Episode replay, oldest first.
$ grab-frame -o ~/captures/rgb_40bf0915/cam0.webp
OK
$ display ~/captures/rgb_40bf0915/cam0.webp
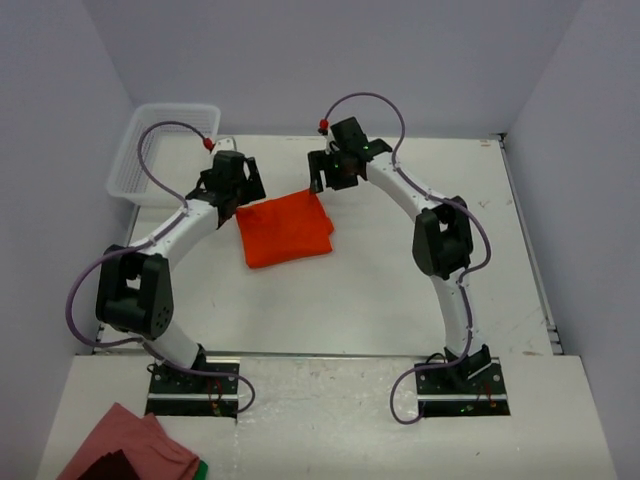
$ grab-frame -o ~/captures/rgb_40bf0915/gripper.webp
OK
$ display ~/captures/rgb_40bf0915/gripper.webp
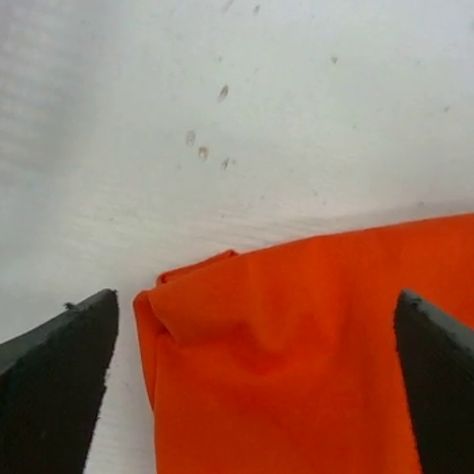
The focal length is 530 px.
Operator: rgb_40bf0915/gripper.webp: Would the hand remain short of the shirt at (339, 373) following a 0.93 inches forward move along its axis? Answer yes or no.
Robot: Yes.
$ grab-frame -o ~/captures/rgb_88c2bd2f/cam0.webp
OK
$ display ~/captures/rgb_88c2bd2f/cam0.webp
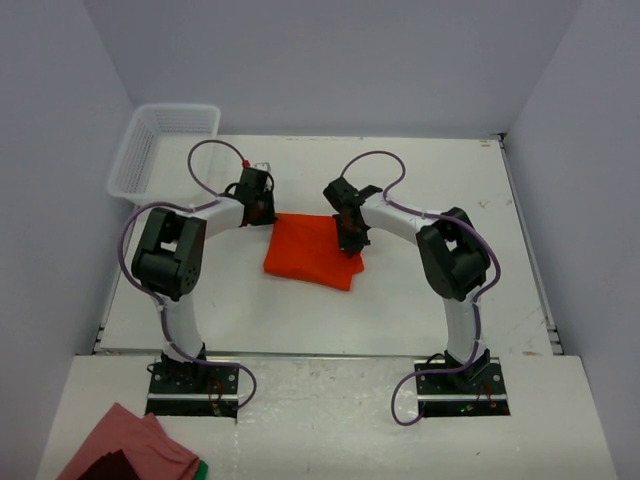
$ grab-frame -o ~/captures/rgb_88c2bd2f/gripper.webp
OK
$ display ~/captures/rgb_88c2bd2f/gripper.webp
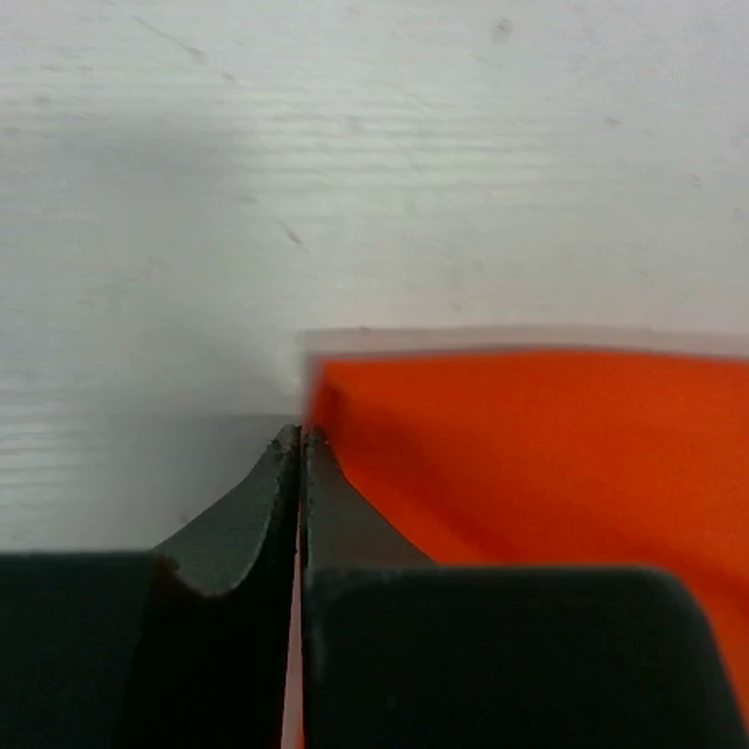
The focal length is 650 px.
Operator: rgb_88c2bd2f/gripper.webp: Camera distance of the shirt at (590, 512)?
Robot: Roughly 6.7 inches.
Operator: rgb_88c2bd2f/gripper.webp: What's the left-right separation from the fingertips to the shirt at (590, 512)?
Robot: Estimate: 3.0 inches right.
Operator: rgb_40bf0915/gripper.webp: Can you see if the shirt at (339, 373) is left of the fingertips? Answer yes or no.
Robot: No.
